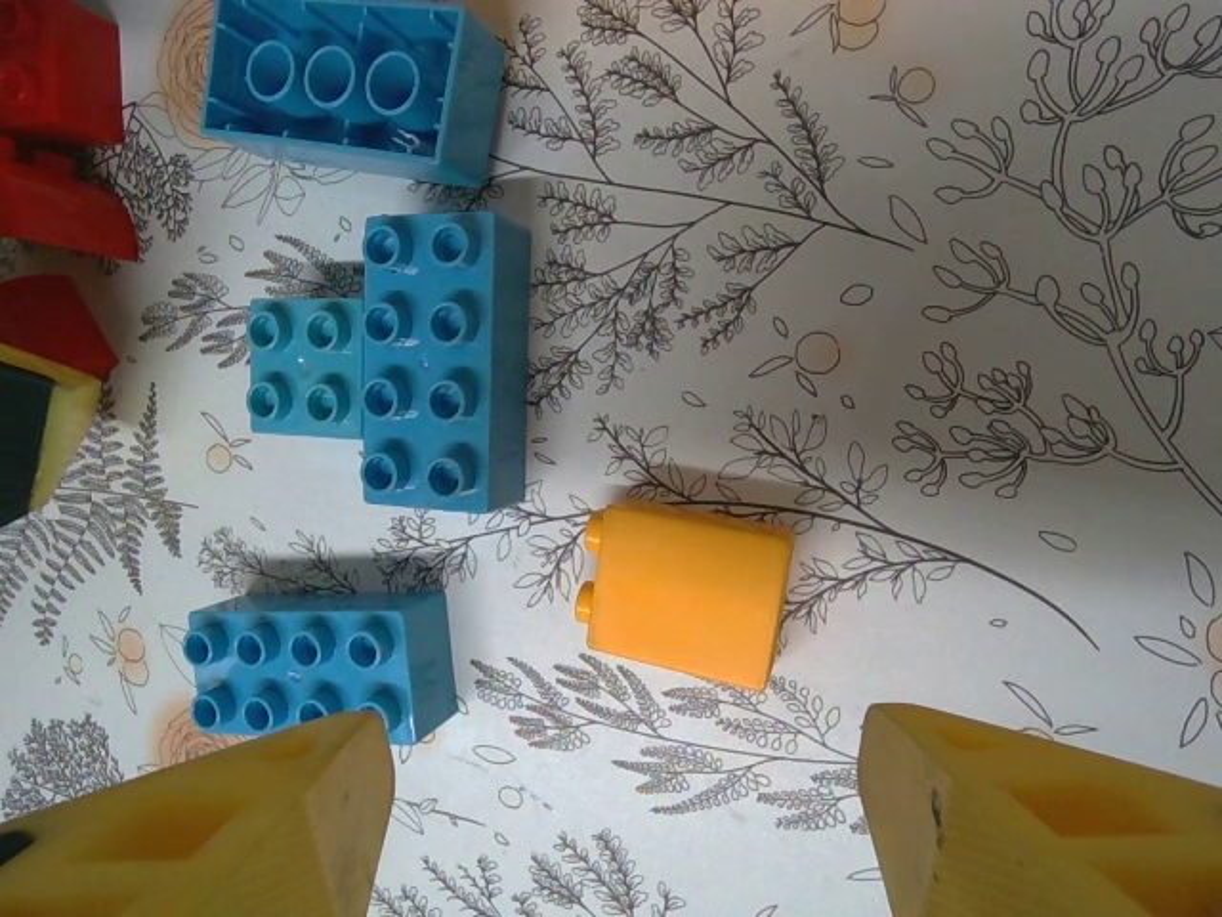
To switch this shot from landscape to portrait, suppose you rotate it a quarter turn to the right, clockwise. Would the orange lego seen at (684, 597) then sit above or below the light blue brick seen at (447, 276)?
Below
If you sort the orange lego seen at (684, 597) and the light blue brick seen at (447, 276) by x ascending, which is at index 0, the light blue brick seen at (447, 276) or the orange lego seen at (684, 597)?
The light blue brick
